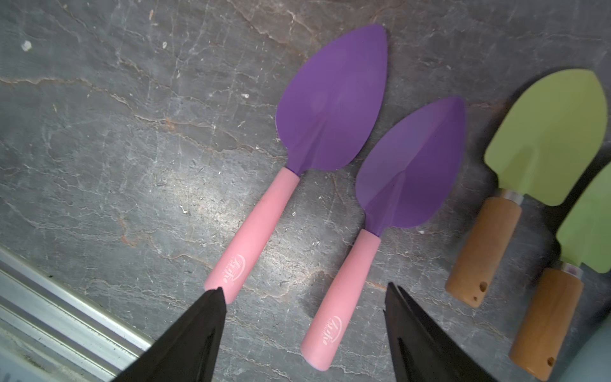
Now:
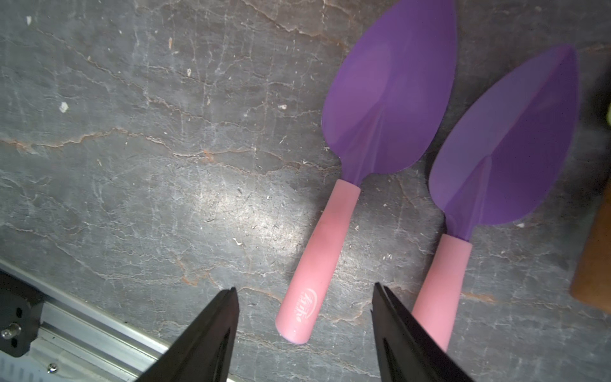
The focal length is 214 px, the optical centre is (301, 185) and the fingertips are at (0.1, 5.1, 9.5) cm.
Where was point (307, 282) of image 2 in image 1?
[239, 249]
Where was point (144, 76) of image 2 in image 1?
[119, 38]
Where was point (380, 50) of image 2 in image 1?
[331, 68]
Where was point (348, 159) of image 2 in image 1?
[294, 152]
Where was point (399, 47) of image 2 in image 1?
[346, 69]
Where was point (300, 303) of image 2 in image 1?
[229, 266]
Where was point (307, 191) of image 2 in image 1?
[255, 174]
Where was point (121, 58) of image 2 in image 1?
[99, 15]
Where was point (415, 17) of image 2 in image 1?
[360, 49]
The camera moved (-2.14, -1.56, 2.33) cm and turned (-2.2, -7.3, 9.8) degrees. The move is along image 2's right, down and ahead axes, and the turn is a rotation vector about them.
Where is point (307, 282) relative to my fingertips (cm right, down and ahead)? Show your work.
Same point in image 1: (239, 249)
Lens distortion: small
Without the rotation = (239, 249) rotated by (2.2, 7.3, -9.8) degrees = (279, 246)
Disparity in y = 246 - 282 = -36 px
Pixels from centre = 246 - 185 = 61 px
Depth = (focal length * move down - pixels from centre * move ahead) / disparity = (214 * (-1.56) - 61 * 2.33) / (-36) = (-333.84 - 142.13) / (-36) = -475.97 / (-36) = 13.2 cm
Right of the camera ≈ 0.4 cm
Down from the camera ≈ 5.5 cm
From the fingertips = (right, down, depth) - fingertips = (0.4, 5.5, 13.2) - (0.1, 5.1, 9.5) = (0.3, 0.4, 3.7) cm
Would the fingertips close on that exact spot? no
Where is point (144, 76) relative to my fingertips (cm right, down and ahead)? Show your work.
Same point in image 1: (119, 38)
Lens distortion: small
Without the rotation = (119, 38) rotated by (2.2, 7.3, -9.8) degrees = (138, 70)
Disparity in x = 138 - 144 = -6 px, too small to triangulate
Estimated depth ≈ 15.6 cm
Right of the camera ≈ -11.4 cm
Down from the camera ≈ -7.4 cm
From the fingertips = (right, down, depth) - fingertips = (-11.4, -7.4, 15.6) - (0.1, 5.1, 9.5) = (-11.5, -12.5, 6.1) cm
Would the fingertips close on that exact spot? no
